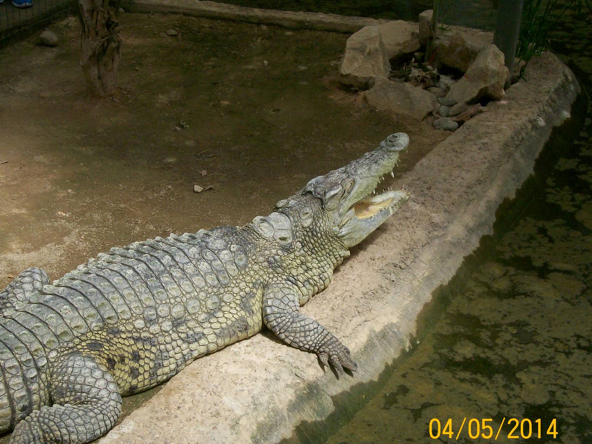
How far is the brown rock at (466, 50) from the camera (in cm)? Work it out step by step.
Edge pixels: (435, 42), (492, 41)
Real span ≈ 24.9 cm
Span in the image = √((492 - 435)² + (42 - 41)²) = 57 px
Focal length ≈ 1070 px
Distance = focal length × real span / span in the image = 1070 × 24.9 / 57 = 467.4 cm
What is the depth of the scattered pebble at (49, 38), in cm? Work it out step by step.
Edge pixels: (38, 38), (58, 38)
Real span ≈ 9.4 cm
Span in the image = 58 - 38 = 20 px
Distance = focal length × real span / span in the image = 1070 × 9.4 / 20 = 502.9 cm
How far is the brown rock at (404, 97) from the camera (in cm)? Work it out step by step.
Edge pixels: (366, 91), (434, 108)
Real span ≈ 28.0 cm
Span in the image = √((434 - 366)² + (108 - 91)²) = 70 px
Distance = focal length × real span / span in the image = 1070 × 28.0 / 70 = 428.0 cm
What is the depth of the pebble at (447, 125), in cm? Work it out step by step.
Edge pixels: (432, 122), (459, 125)
Real span ≈ 10.2 cm
Span in the image = √((459 - 432)² + (125 - 122)²) = 27 px
Distance = focal length × real span / span in the image = 1070 × 10.2 / 27 = 404.2 cm
